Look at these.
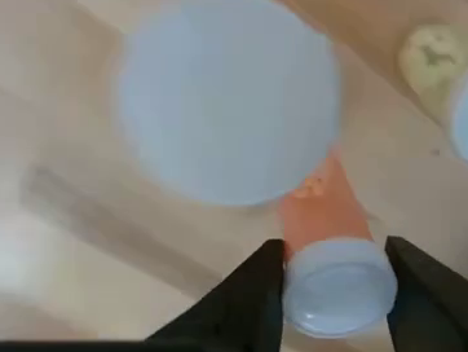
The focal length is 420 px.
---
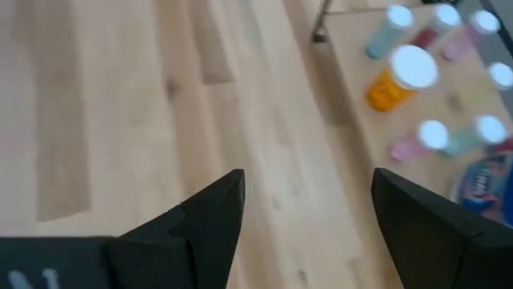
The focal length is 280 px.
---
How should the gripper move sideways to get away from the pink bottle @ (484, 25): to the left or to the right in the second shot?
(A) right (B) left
B
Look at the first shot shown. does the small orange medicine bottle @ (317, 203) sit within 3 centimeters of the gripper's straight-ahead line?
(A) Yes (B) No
A
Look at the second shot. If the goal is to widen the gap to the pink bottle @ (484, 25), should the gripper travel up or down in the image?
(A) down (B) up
A
